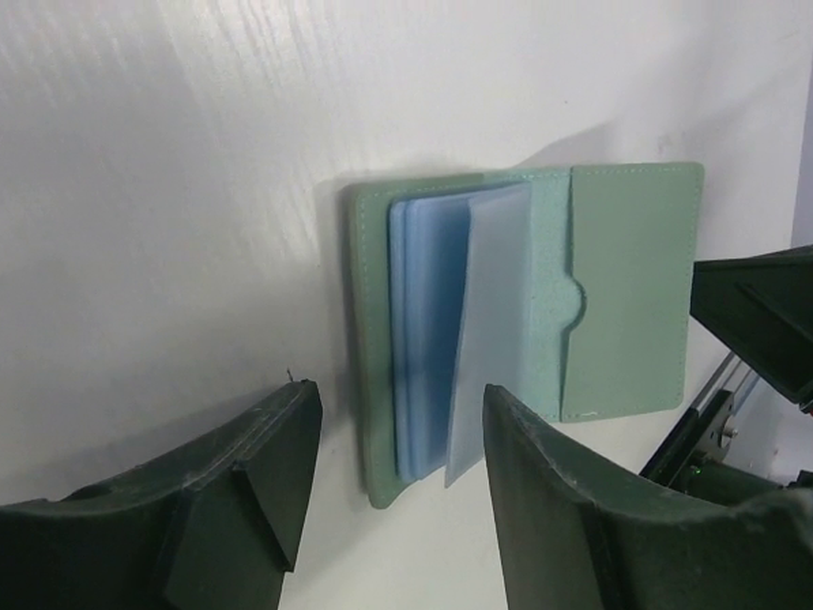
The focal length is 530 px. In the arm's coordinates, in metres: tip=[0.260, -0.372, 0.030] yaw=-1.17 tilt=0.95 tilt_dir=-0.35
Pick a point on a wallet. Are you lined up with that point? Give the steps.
Wallet: at (535, 282)
Going straight down, the gripper lands at: (368, 374)
Gap right in the image ≈ 0.073 m
Gap up in the image ≈ 0.020 m
Image right, in the arm's axes = (cos(yaw), sin(yaw)) = (cos(-1.17), sin(-1.17)) = (0.390, -0.921)
Image up, in the arm's axes = (-sin(yaw), cos(yaw)) = (0.921, 0.390)
Move = gap right × image right + gap up × image up = 0.073 × (0.390, -0.921) + 0.020 × (0.921, 0.390) = (0.047, -0.059) m
Goal = tip + move = (0.260, -0.372) + (0.047, -0.059) = (0.307, -0.431) m
Length of the move = √(0.047² + (-0.059)²) = 0.075 m
Lined up (within 0.02 m)? 0.075 ≥ 0.02, so no
